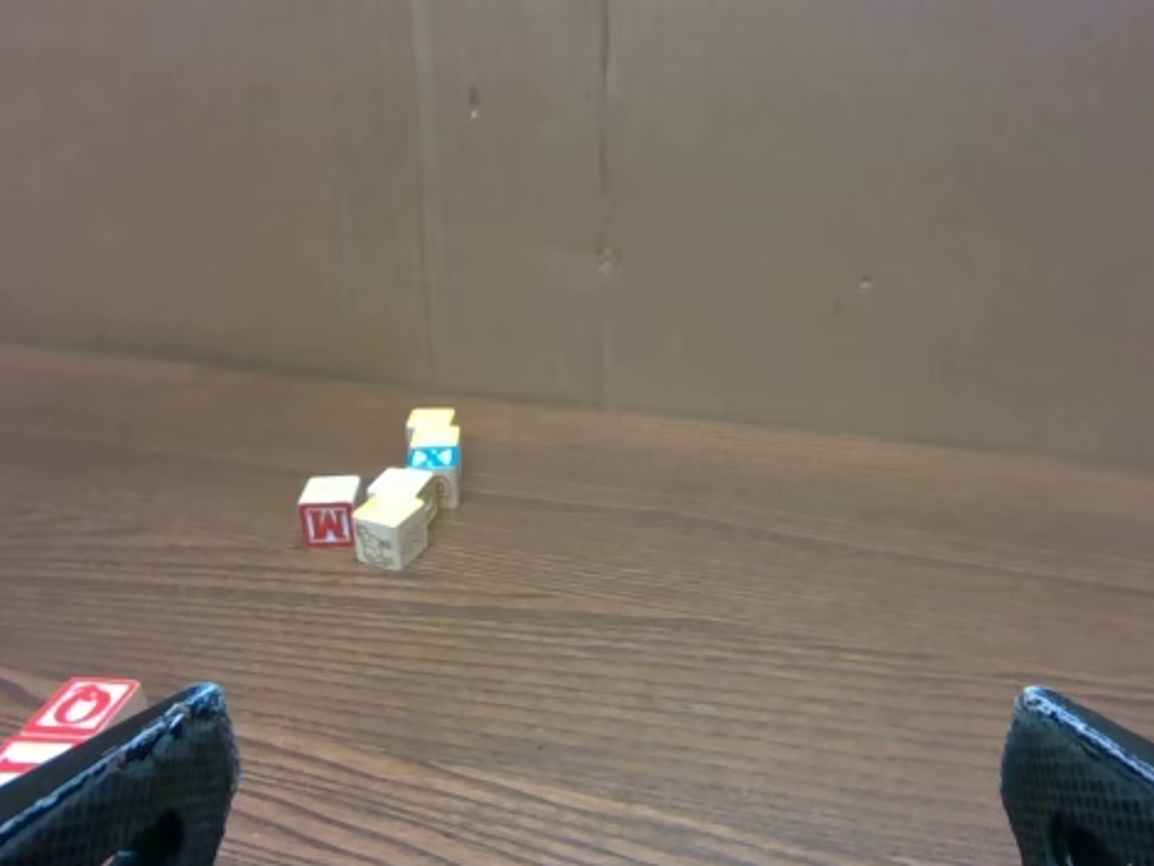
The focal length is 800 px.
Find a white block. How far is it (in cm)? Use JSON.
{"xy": [389, 518], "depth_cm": 43.4}
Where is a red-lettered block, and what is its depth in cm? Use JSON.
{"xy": [330, 499], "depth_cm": 45.3}
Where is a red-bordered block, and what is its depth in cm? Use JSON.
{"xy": [89, 700], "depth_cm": 30.8}
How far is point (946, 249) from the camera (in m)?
0.55
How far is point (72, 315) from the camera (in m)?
0.77
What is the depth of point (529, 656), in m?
0.38
